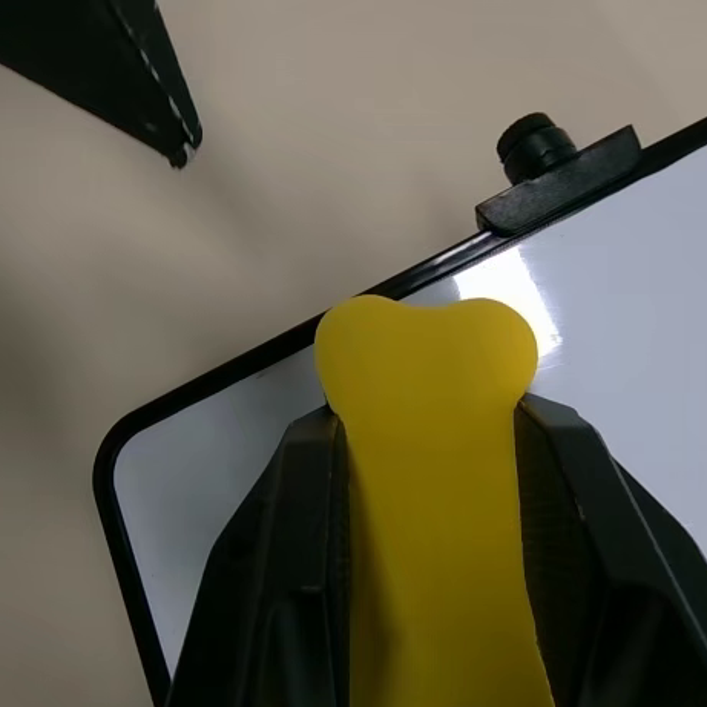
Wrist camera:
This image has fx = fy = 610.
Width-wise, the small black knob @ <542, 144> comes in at 1.2 cm.
